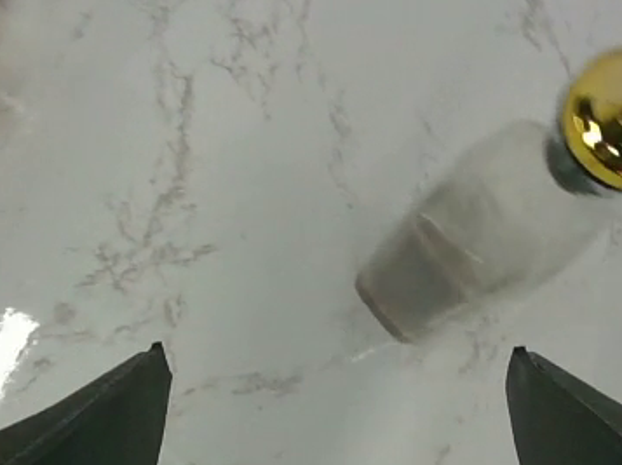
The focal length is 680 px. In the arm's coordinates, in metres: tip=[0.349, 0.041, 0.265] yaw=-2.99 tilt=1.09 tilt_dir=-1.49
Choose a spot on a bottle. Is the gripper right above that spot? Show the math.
Bottle: at (534, 192)
Spot straight below the gripper: (280, 407)
Offset right in the image ≈ 0.069 m
Offset up in the image ≈ 0.060 m
Image right, in the arm's axes = (cos(yaw), sin(yaw)) = (cos(-2.99), sin(-2.99)) = (-0.989, -0.151)
Image up, in the arm's axes = (-sin(yaw), cos(yaw)) = (0.151, -0.989)
Move = offset right × image right + offset up × image up = 0.069 × (-0.989, -0.151) + 0.060 × (0.151, -0.989) = (-0.059, -0.070) m
Target = tip + move = (0.349, 0.041) + (-0.059, -0.070) = (0.290, -0.029) m
Length of the move = √((-0.059)² + (-0.070)²) = 0.092 m
Lined up (within 0.02 m)? 0.092 ≥ 0.02, so no
